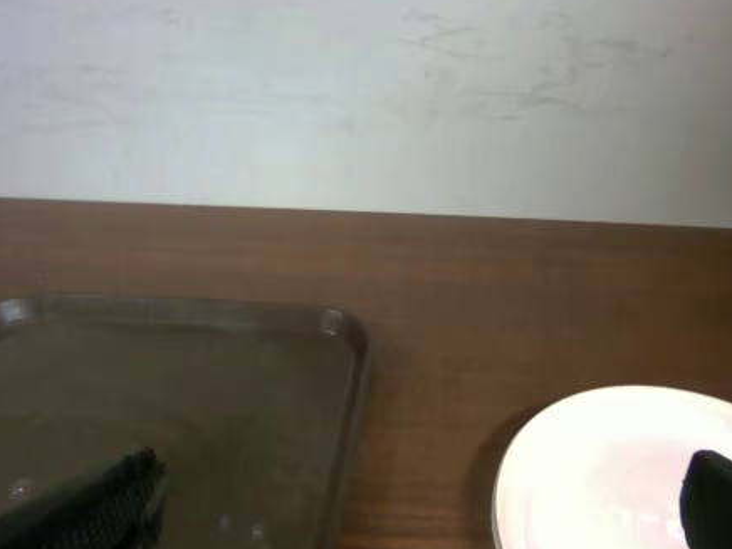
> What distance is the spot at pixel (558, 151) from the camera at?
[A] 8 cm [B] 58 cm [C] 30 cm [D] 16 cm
B
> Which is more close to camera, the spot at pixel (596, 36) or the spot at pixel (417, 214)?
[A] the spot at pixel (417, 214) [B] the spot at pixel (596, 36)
B
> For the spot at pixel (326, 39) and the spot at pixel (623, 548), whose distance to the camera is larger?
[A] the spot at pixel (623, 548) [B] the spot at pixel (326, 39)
B
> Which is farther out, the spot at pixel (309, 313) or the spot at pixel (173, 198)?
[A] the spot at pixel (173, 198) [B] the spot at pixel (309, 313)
A
